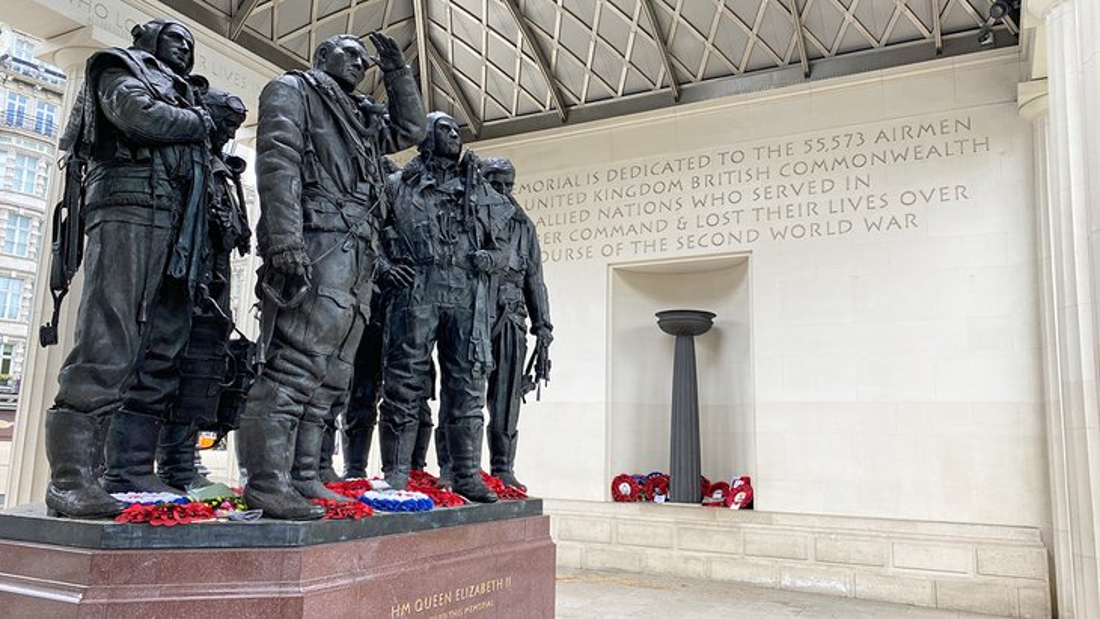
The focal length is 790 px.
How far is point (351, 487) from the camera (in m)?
5.043
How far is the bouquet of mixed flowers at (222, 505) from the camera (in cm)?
434.0
